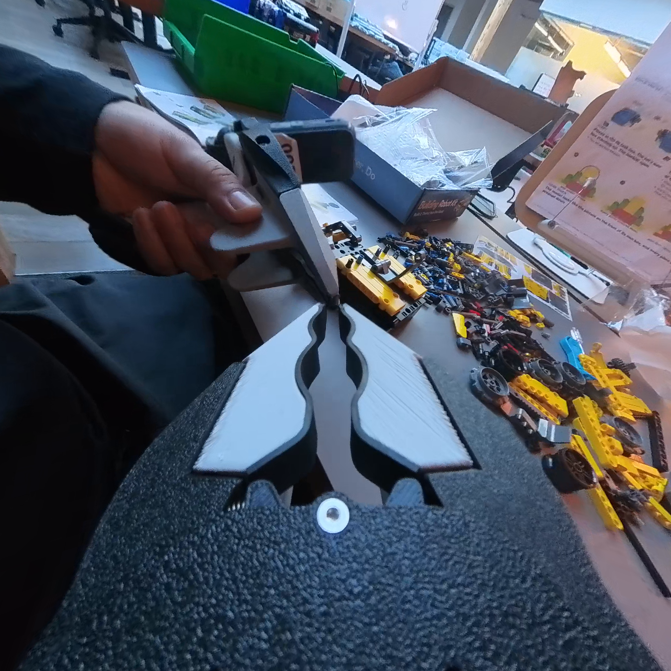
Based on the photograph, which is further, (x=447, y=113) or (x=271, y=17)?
(x=271, y=17)

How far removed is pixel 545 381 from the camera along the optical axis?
299 mm

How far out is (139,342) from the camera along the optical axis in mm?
266

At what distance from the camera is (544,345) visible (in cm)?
36.7

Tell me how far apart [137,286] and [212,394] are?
0.299 m

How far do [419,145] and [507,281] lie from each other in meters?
0.265

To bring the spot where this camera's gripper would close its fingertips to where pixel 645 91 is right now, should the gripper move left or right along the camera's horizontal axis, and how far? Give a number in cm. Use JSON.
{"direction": "right", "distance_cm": 48.7}

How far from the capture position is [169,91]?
45.8 centimetres

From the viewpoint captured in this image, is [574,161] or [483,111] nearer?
[574,161]

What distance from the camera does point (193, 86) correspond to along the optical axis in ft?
1.669

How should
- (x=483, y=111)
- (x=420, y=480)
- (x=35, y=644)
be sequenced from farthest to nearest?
1. (x=483, y=111)
2. (x=35, y=644)
3. (x=420, y=480)

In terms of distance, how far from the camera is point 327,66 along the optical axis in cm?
55.4

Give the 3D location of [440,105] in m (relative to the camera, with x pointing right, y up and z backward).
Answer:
(0.247, 0.538, -0.659)

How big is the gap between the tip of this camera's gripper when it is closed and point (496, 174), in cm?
59.0

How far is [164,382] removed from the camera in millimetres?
252

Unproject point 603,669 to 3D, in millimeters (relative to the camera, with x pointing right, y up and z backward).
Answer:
(35, -43, -36)

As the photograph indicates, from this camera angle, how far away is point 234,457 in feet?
0.215

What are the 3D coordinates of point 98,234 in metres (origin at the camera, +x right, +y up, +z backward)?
(-0.161, 0.069, -0.191)

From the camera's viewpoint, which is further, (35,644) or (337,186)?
(337,186)

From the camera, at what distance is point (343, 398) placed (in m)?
0.209

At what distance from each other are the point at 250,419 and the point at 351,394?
0.145m

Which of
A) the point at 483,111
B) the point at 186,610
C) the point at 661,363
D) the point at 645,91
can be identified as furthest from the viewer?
the point at 483,111

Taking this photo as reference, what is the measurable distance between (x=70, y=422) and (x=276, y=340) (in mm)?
156

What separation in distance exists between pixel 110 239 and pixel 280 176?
128 mm

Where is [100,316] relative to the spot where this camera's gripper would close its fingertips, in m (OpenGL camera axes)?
(-0.222, 0.004, -0.113)

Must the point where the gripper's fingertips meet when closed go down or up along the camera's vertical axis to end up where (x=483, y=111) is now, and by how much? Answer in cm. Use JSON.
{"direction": "up", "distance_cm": 49.7}

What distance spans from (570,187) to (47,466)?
72.3 cm
